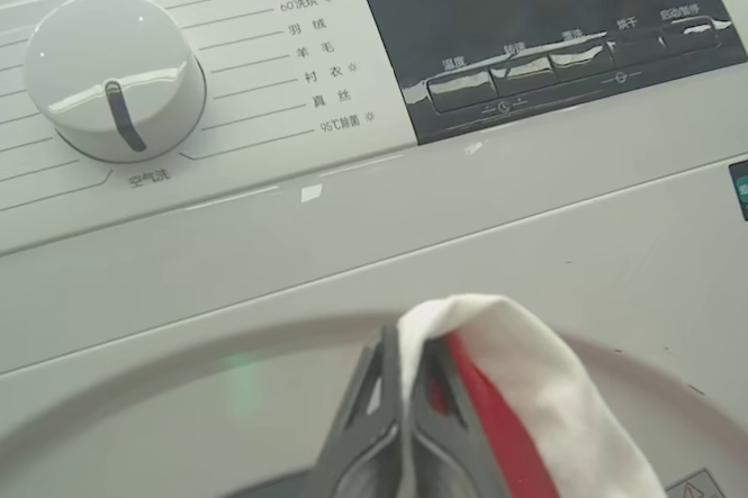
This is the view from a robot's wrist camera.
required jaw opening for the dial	0.048 m
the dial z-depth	0.169 m
